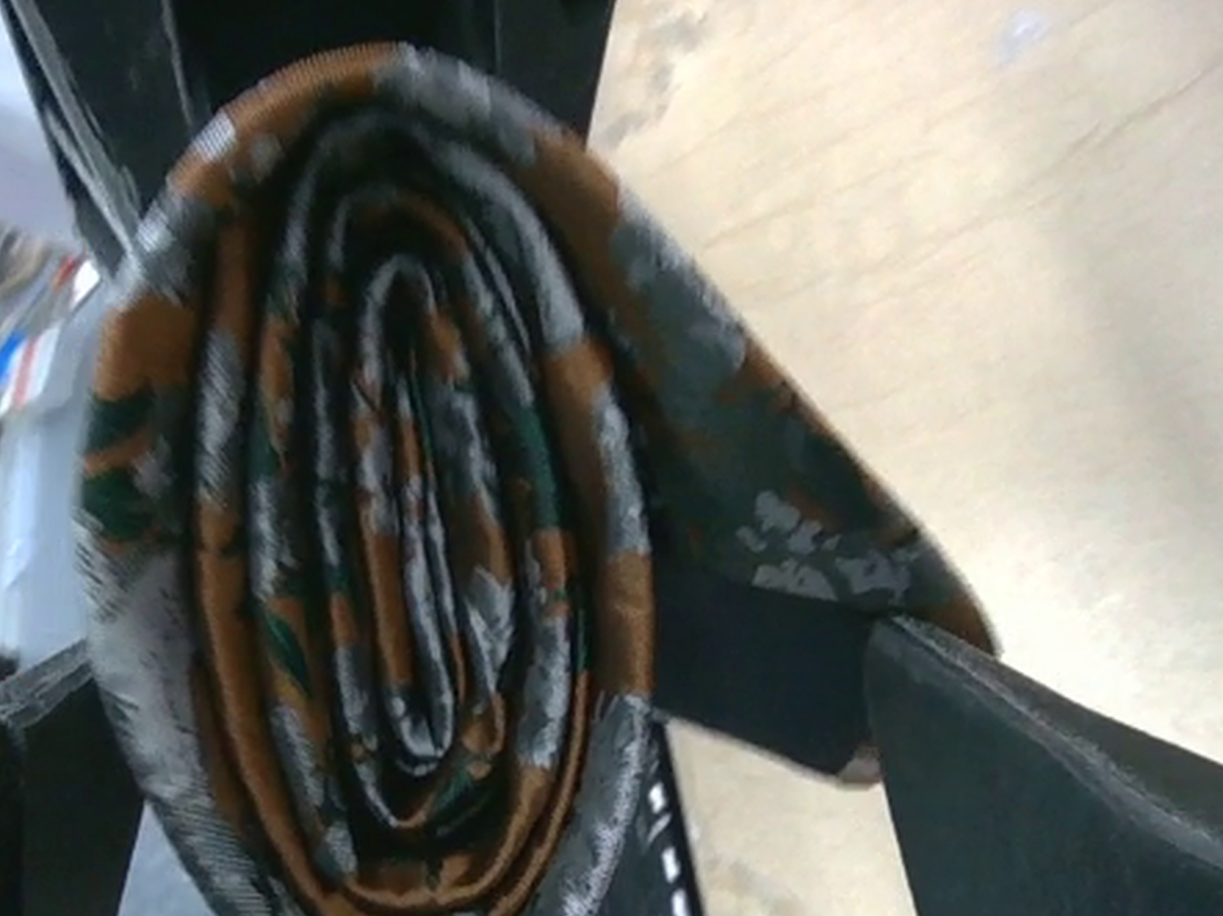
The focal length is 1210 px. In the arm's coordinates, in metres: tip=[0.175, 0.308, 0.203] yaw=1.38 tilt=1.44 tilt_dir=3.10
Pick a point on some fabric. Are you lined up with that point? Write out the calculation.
Fabric: at (441, 405)
Spot straight below the gripper: (513, 637)
Error right in the picture ≈ 0.008 m (measured parallel to the ground, though from here the point appears left of the landing spot)
Error up in the picture ≈ 0.022 m
Picture right, in the arm's axes = (cos(yaw), sin(yaw)) = (cos(1.38), sin(1.38)) = (0.190, 0.982)
Picture up, in the arm's axes = (-sin(yaw), cos(yaw)) = (-0.982, 0.190)
Move = error right * picture right + error up * picture up = 0.008 * (0.190, 0.982) + 0.022 * (-0.982, 0.190) = (-0.020, 0.012) m
Goal = tip + move = (0.175, 0.308) + (-0.020, 0.012) = (0.155, 0.320) m
Length of the move = sqrt((-0.020)^2 + 0.012^2) = 0.023 m
Lined up (within 0.02 m)? 0.023 >= 0.02, so no
